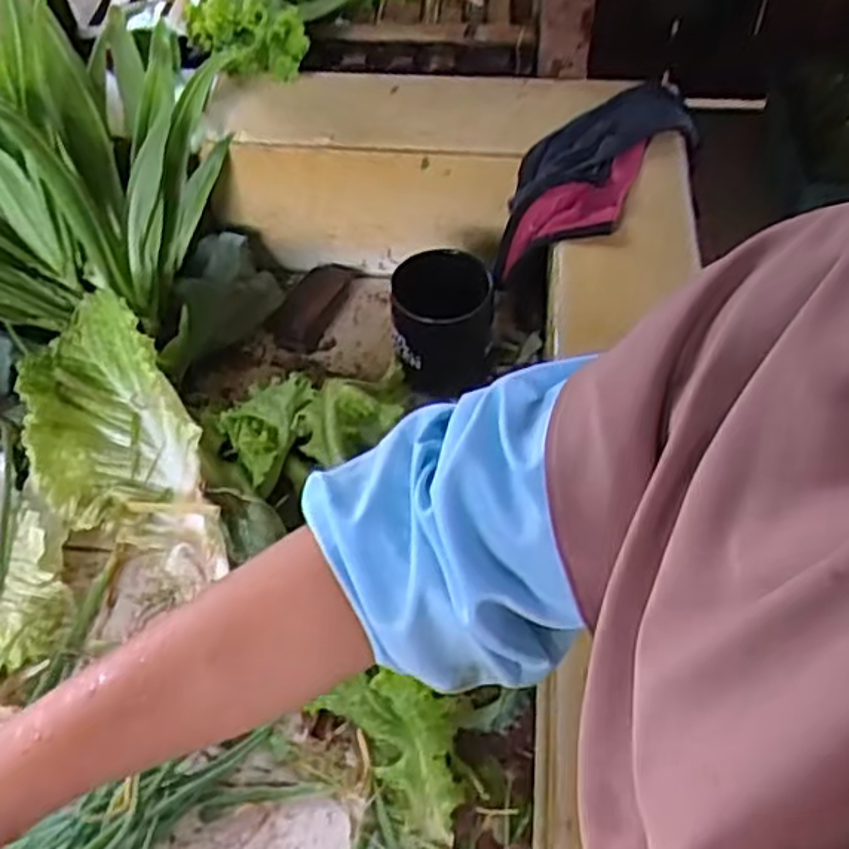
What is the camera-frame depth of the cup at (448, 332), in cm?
74.2
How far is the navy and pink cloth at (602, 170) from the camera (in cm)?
72.4
